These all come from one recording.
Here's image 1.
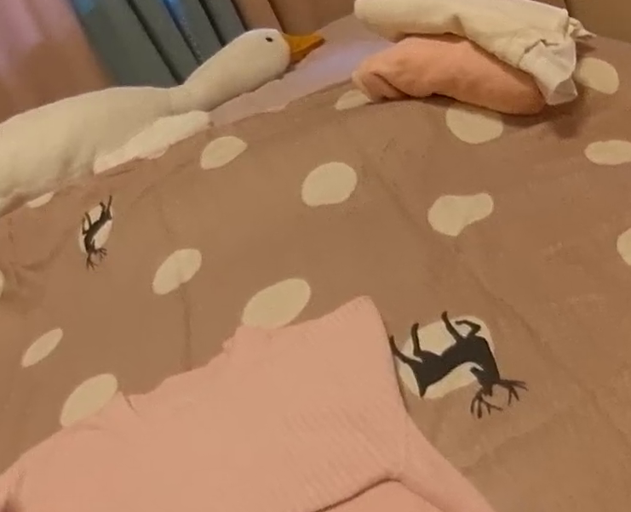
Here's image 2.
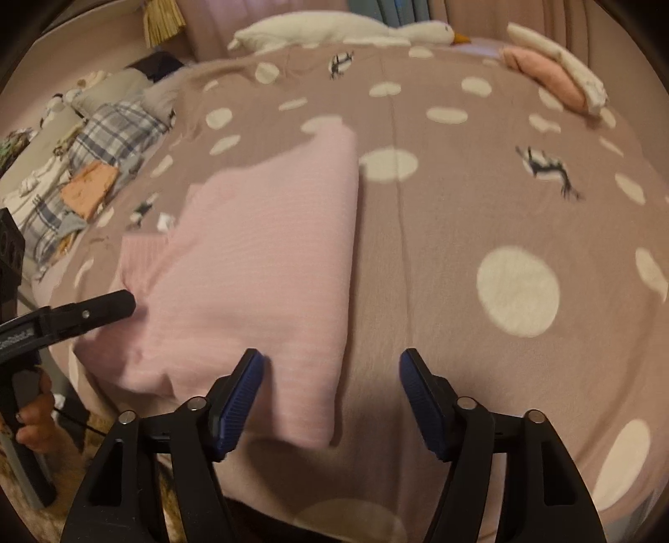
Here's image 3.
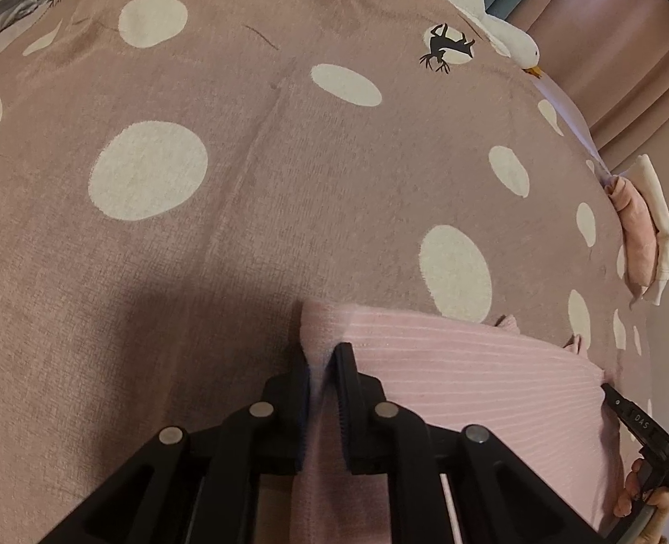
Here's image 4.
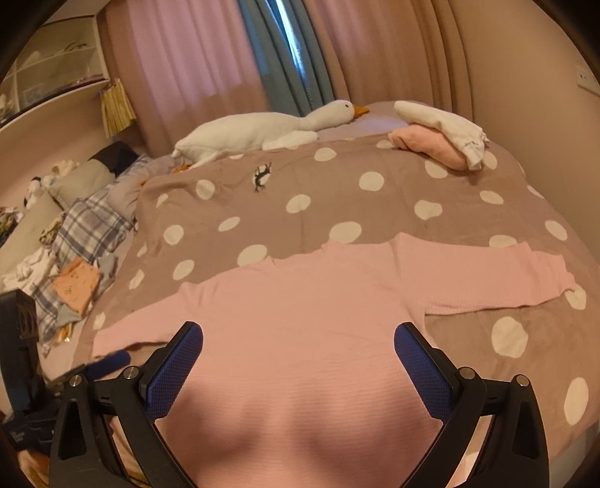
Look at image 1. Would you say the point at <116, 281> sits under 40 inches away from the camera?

Yep

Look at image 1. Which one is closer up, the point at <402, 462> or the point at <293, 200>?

point at <402, 462>

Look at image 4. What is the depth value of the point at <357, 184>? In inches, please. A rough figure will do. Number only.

22

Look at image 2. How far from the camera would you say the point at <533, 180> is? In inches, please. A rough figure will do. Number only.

8

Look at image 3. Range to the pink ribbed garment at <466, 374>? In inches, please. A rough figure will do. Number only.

5

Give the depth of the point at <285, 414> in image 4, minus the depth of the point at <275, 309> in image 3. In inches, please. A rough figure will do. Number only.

4

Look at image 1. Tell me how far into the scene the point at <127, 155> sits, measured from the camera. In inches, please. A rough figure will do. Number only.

32

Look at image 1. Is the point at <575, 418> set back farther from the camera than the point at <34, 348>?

Nope

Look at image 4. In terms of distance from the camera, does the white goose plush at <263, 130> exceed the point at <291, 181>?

Yep

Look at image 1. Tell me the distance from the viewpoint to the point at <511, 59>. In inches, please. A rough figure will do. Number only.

21

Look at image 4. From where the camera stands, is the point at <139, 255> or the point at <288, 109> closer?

point at <139, 255>

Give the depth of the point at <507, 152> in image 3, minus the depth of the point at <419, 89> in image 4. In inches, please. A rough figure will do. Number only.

-27

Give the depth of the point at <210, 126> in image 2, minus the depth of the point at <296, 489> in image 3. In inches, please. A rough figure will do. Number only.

16

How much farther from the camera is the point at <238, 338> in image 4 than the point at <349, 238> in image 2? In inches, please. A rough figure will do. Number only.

7

